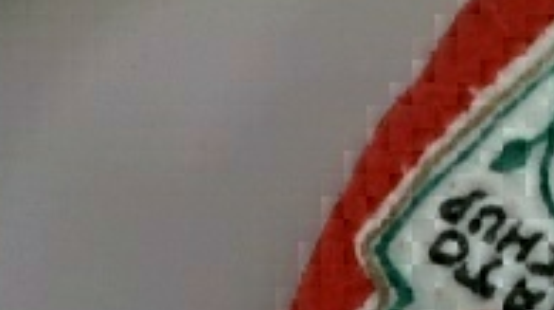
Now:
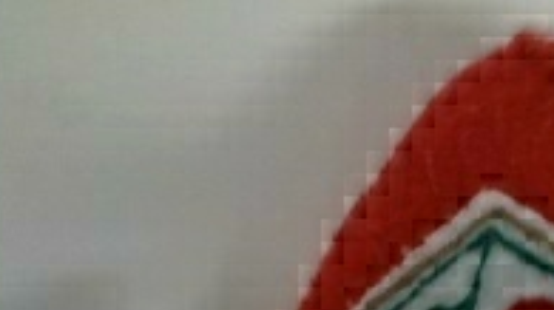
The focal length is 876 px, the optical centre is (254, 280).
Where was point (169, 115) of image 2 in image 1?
out of view
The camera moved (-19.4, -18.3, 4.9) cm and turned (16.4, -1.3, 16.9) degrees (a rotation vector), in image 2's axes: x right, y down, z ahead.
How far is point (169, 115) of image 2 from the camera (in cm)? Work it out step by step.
Match in image 1: out of view, so can't triangulate
Depth by eye ≈ 18.3 cm
